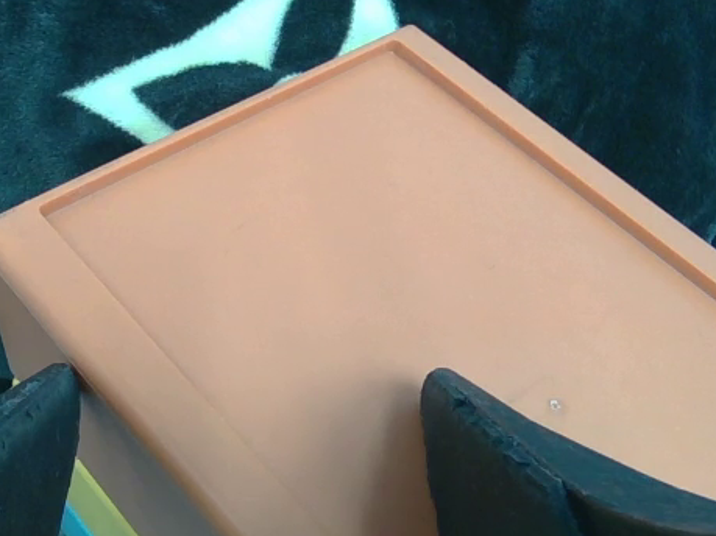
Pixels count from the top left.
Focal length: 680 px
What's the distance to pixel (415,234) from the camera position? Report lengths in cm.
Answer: 17.7 cm
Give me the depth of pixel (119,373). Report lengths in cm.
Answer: 13.0 cm
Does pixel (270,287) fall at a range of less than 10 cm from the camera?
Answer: No
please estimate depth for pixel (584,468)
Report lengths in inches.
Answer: 3.7 in
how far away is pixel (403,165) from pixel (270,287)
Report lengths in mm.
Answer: 58 mm
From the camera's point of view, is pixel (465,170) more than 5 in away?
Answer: Yes
